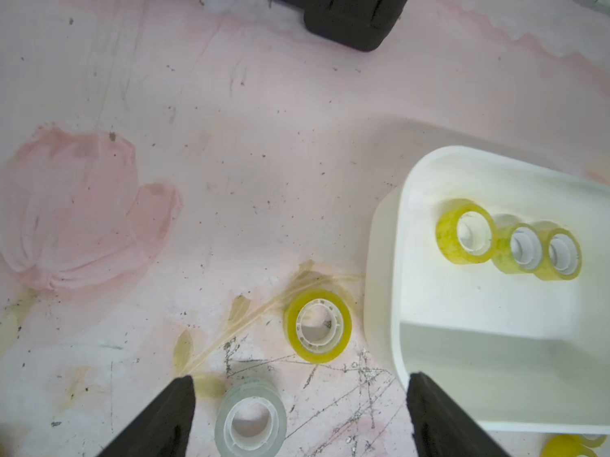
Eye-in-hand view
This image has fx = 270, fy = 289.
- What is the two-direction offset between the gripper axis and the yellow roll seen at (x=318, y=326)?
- right 0.013 m, down 0.066 m
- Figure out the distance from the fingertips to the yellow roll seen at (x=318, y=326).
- 0.118 m
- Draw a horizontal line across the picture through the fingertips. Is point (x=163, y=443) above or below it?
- below
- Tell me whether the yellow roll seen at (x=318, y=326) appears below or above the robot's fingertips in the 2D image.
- above
